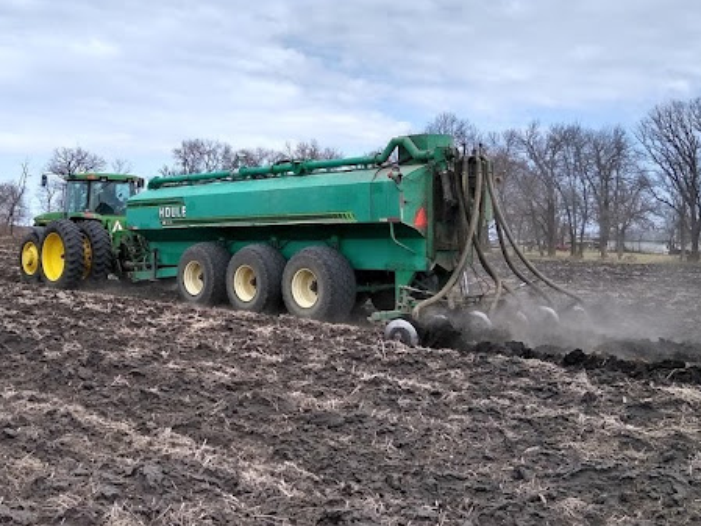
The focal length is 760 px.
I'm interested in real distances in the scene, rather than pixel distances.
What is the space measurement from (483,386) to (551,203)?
55.1 m

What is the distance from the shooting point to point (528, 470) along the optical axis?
389cm

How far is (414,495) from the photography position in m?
3.58

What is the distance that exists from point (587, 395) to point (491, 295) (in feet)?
12.1

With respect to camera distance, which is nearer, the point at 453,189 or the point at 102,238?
the point at 453,189

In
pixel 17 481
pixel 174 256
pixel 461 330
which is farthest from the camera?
pixel 174 256

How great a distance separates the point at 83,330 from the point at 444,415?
4.54 m

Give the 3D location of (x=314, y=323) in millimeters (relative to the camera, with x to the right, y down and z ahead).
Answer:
(-408, 691, 8656)

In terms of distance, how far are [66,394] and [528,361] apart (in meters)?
3.69

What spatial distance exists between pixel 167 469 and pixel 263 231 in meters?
6.81

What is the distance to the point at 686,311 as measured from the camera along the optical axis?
11.3 m

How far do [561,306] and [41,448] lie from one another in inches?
253

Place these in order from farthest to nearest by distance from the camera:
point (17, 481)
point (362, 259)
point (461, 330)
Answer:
point (362, 259), point (461, 330), point (17, 481)

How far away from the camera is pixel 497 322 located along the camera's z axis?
8.57 m

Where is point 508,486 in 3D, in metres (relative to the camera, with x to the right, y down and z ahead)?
(0.76, 1.08, 3.70)

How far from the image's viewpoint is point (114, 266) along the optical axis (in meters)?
13.2

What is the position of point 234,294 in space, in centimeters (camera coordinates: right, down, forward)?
(-157, 42, 1034)

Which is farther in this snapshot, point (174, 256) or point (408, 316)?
point (174, 256)

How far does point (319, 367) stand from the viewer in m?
6.21

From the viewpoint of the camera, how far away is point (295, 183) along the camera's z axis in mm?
9680

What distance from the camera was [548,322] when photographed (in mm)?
8499

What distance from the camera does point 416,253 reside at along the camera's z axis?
8.66 m
